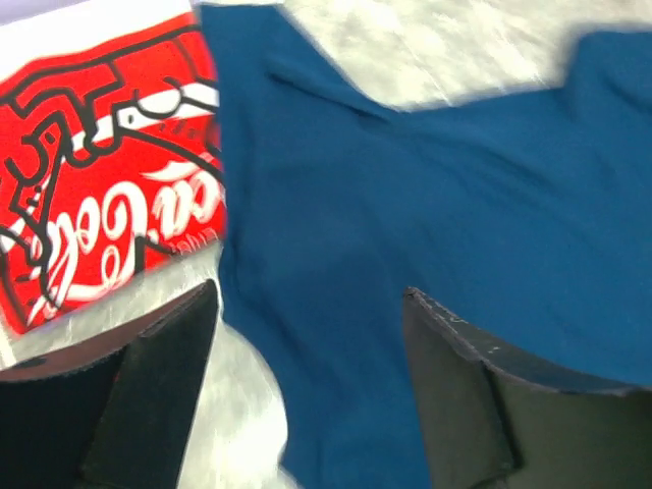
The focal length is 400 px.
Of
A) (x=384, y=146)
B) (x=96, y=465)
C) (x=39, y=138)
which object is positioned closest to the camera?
(x=96, y=465)

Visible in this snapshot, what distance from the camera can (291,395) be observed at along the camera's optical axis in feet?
1.19

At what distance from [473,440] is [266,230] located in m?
0.28

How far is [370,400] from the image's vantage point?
0.37m

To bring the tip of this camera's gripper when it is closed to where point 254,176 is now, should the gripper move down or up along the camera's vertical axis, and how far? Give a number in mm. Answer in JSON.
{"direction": "up", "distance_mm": 77}

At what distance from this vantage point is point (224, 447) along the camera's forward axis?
35.4cm

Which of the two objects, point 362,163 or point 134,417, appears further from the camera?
point 362,163

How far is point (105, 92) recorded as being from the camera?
1.053 ft

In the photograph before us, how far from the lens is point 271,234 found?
34.7 cm

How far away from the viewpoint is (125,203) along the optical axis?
31.0 cm

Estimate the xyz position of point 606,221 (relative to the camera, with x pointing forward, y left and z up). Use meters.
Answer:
(0.404, -0.289, 0.026)

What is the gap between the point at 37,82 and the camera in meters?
0.31

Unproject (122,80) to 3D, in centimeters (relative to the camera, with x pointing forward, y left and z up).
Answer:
(32.5, 16.6, 13.7)

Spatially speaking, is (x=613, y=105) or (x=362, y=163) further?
(x=613, y=105)

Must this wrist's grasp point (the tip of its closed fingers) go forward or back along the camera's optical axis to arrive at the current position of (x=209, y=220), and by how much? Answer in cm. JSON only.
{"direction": "forward", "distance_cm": 17.5}

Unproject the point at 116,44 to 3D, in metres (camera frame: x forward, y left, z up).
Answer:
(0.328, 0.173, 0.169)

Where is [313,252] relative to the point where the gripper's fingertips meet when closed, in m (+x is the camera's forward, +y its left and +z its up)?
(0.209, 0.004, 0.013)

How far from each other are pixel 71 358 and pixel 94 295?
26.5 cm

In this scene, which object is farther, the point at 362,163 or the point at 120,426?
the point at 362,163

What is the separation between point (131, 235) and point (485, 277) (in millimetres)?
319

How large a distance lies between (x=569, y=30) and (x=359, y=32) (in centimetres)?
23.5

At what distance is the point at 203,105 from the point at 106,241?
137mm

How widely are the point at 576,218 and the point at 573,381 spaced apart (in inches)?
15.82

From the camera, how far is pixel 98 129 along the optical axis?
31.5cm

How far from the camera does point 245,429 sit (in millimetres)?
358

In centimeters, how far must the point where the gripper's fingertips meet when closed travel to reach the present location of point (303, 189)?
21.6

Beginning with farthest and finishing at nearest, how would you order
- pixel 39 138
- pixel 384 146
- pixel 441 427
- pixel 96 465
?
pixel 384 146 → pixel 39 138 → pixel 441 427 → pixel 96 465
